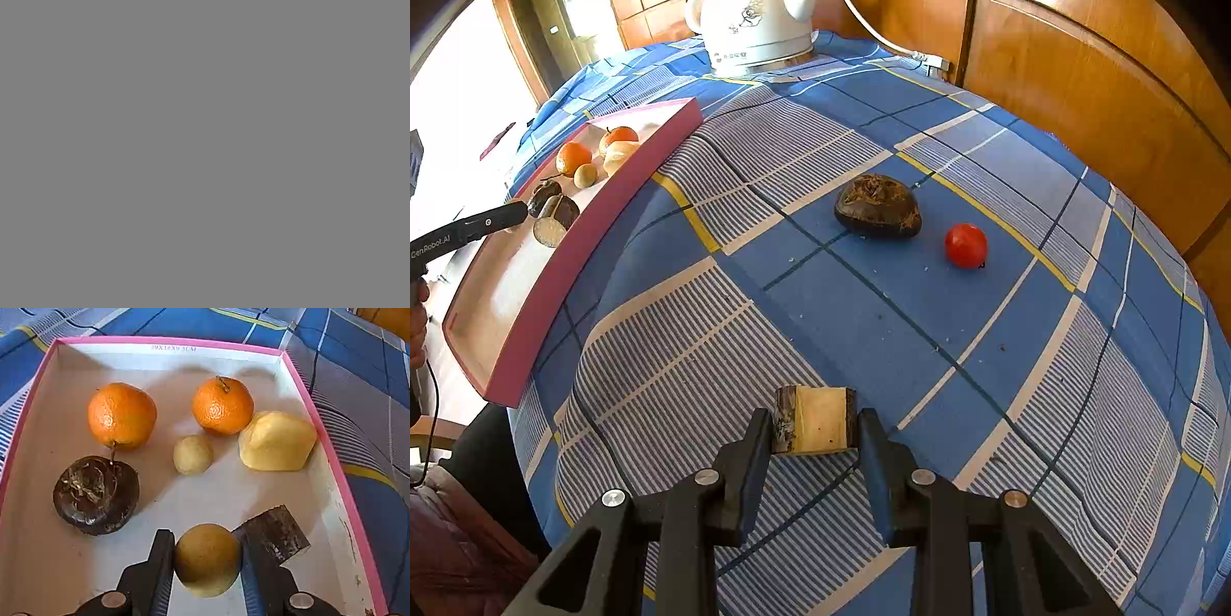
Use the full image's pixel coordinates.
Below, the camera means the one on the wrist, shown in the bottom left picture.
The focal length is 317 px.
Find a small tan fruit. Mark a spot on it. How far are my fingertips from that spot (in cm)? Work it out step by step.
Where the fingertips would meet: pixel (204, 538), depth ≈ 13.1 cm
Small tan fruit: pixel (193, 454), depth ≈ 18.1 cm
Ahead = object depth - fingertip depth = 18.1 - 13.1 = 5.0 cm
Right of the fingertips ≈ -0.7 cm
Down from the fingertips ≈ -3.6 cm
Distance = √(ahead² + right² + down²) = √(5.0² + (-0.7)² + (-3.6)²) = 6.2 cm
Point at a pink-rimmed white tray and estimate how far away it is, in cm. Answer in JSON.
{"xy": [164, 345], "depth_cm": 23.5}
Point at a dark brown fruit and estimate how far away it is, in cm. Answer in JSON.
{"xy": [96, 495], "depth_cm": 14.8}
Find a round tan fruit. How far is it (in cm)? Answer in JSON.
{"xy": [206, 564], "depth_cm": 10.6}
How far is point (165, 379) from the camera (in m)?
0.243
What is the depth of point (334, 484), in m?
0.182
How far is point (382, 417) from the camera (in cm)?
27.9
